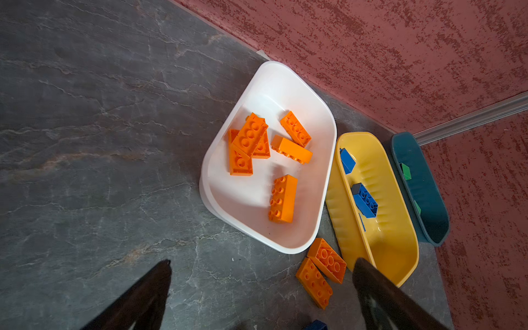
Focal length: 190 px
Is the breadth of the orange lego at (308, 275) smaller than 60 millimetres? (Y/N)
Y
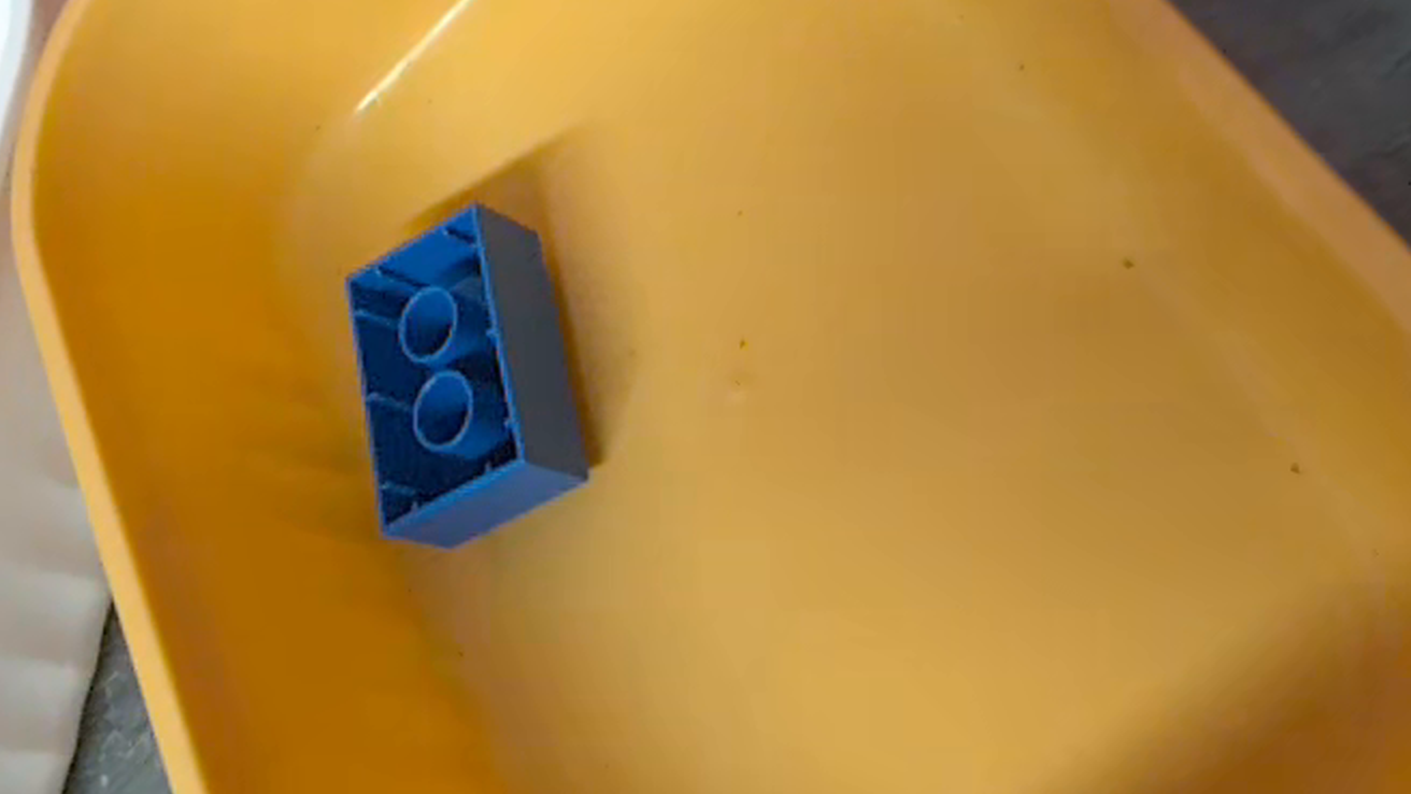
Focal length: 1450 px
Is the breadth of the blue brick smaller than 20 millimetres? (Y/N)
N
